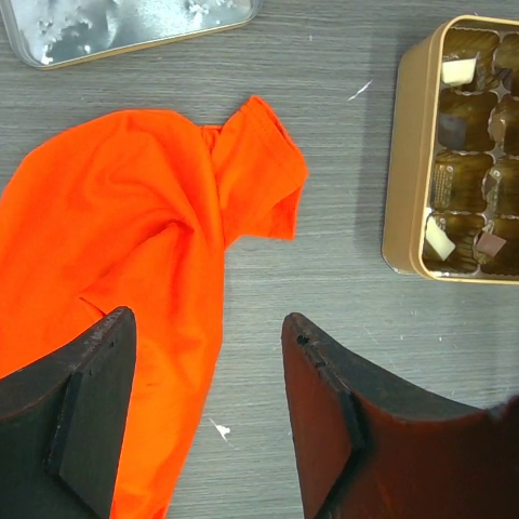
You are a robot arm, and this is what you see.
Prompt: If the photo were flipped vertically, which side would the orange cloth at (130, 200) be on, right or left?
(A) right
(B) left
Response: (B)

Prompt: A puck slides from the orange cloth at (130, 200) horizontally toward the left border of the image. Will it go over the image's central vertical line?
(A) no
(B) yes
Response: (A)

